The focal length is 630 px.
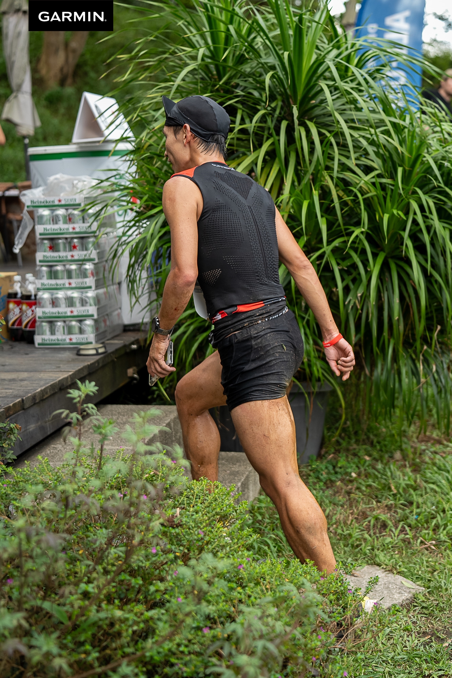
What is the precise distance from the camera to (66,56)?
16.6 meters

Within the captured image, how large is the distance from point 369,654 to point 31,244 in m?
7.26

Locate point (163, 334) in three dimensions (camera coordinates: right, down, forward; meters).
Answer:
(-0.22, -0.02, 2.22)

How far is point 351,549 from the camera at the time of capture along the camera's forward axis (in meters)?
2.83

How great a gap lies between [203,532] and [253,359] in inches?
24.3

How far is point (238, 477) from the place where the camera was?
302cm

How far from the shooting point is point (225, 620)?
5.04 ft

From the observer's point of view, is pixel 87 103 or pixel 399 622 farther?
pixel 87 103

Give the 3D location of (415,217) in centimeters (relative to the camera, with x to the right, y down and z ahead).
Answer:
(96, -62, 319)

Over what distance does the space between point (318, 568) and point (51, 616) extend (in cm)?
98

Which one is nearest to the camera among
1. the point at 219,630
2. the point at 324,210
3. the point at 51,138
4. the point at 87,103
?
the point at 219,630

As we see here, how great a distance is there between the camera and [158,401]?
4.05 m

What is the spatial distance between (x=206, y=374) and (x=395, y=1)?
19.4ft

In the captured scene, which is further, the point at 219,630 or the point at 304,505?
the point at 304,505

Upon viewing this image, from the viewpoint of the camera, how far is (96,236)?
12.2 ft

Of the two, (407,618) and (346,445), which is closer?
(407,618)

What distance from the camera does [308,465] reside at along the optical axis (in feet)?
11.9

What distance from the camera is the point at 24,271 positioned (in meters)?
6.63

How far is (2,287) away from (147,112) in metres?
1.48

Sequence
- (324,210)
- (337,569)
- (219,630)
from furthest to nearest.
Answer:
(324,210)
(337,569)
(219,630)

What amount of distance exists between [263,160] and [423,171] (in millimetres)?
851

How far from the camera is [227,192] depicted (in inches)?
85.3

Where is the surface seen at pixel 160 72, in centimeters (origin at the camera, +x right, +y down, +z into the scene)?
(-43, -175, 410)
